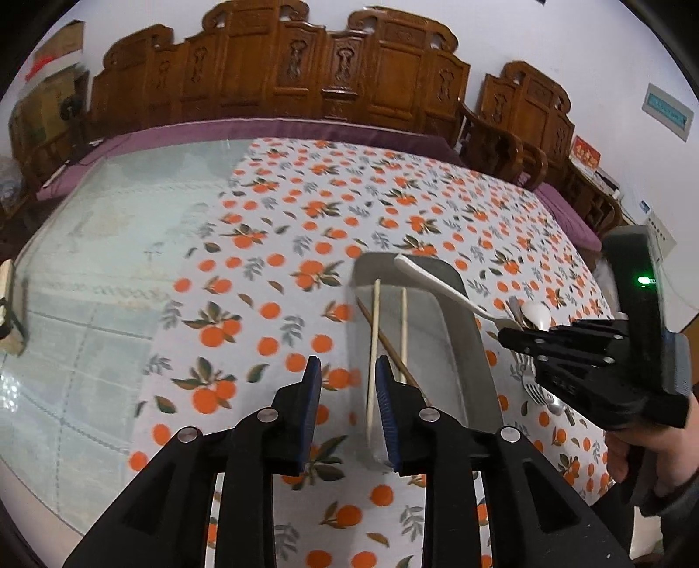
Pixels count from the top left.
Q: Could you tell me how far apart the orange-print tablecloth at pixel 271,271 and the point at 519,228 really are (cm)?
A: 52
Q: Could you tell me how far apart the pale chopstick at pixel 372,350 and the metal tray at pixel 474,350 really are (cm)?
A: 10
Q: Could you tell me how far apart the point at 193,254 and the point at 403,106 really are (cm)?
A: 118
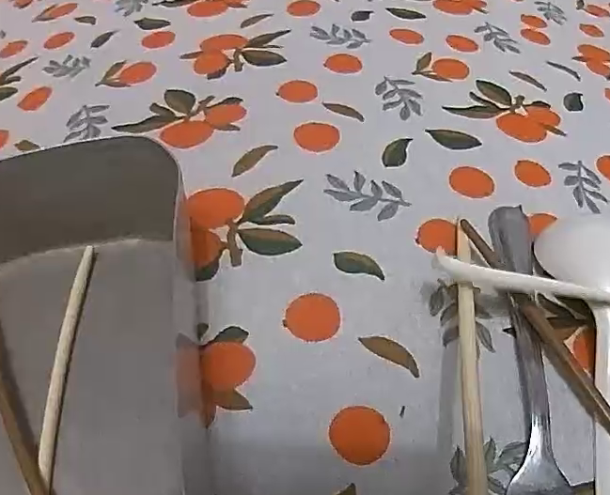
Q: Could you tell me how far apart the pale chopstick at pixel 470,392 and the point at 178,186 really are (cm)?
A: 12
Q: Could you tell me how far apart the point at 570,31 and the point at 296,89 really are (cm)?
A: 22
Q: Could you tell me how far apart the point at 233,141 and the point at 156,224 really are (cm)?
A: 7
